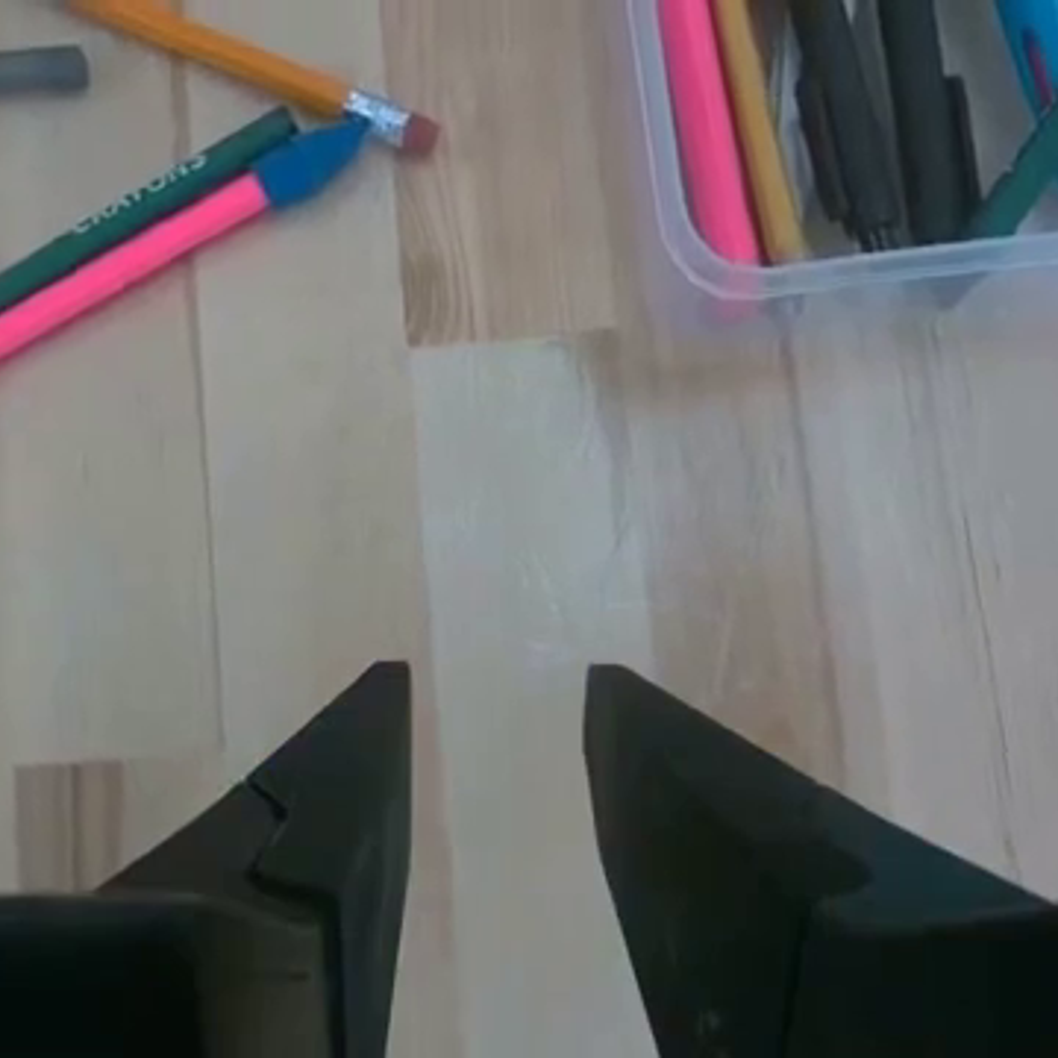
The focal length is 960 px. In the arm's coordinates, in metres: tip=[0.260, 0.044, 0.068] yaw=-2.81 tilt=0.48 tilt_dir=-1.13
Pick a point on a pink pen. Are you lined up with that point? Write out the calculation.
Pink pen: at (298, 171)
Where the gripper would land: (485, 678)
Error right in the picture ≈ -0.039 m
Error up in the picture ≈ 0.105 m
Picture right, in the arm's axes = (cos(yaw), sin(yaw)) = (cos(-2.81), sin(-2.81)) = (-0.946, -0.326)
Picture up, in the arm's axes = (-sin(yaw), cos(yaw)) = (0.326, -0.946)
Move = error right × picture right + error up × picture up = -0.039 × (-0.946, -0.326) + 0.105 × (0.326, -0.946) = (0.071, -0.087) m
Target = tip + move = (0.260, 0.044) + (0.071, -0.087) = (0.331, -0.043) m
Length of the move = √(0.071² + (-0.087)²) = 0.112 m
Lined up (within 0.02 m)? 0.112 ≥ 0.02, so no
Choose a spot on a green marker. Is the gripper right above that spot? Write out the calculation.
Green marker: at (207, 171)
Where the gripper would land: (485, 678)
Error right in the picture ≈ -0.059 m
Error up in the picture ≈ 0.106 m
Picture right, in the arm's axes = (cos(yaw), sin(yaw)) = (cos(-2.81), sin(-2.81)) = (-0.946, -0.326)
Picture up, in the arm's axes = (-sin(yaw), cos(yaw)) = (0.326, -0.946)
Move = error right × picture right + error up × picture up = -0.059 × (-0.946, -0.326) + 0.106 × (0.326, -0.946) = (0.090, -0.081) m
Target = tip + move = (0.260, 0.044) + (0.090, -0.081) = (0.350, -0.037) m
Length of the move = √(0.090² + (-0.081)²) = 0.121 m
Lined up (within 0.02 m)? 0.121 ≥ 0.02, so no
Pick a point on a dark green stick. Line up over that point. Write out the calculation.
Dark green stick: at (1056, 142)
Where the gripper would land: (485, 678)
Error right in the picture ≈ 0.109 m
Error up in the picture ≈ 0.103 m
Picture right, in the arm's axes = (cos(yaw), sin(yaw)) = (cos(-2.81), sin(-2.81)) = (-0.946, -0.326)
Picture up, in the arm's axes = (-sin(yaw), cos(yaw)) = (0.326, -0.946)
Move = error right × picture right + error up × picture up = 0.109 × (-0.946, -0.326) + 0.103 × (0.326, -0.946) = (-0.070, -0.133) m
Target = tip + move = (0.260, 0.044) + (-0.070, -0.133) = (0.190, -0.089) m
Length of the move = √((-0.070)² + (-0.133)²) = 0.150 m
Lined up to begin with (within 0.02 m)? 0.150 ≥ 0.02, so no
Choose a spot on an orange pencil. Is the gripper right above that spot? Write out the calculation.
Orange pencil: at (310, 92)
Where the gripper would land: (485, 678)
Error right in the picture ≈ -0.037 m
Error up in the picture ≈ 0.125 m
Picture right, in the arm's axes = (cos(yaw), sin(yaw)) = (cos(-2.81), sin(-2.81)) = (-0.946, -0.326)
Picture up, in the arm's axes = (-sin(yaw), cos(yaw)) = (0.326, -0.946)
Move = error right × picture right + error up × picture up = -0.037 × (-0.946, -0.326) + 0.125 × (0.326, -0.946) = (0.076, -0.106) m
Target = tip + move = (0.260, 0.044) + (0.076, -0.106) = (0.336, -0.062) m
Length of the move = √(0.076² + (-0.106)²) = 0.130 m
Lined up (within 0.02 m)? 0.130 ≥ 0.02, so no
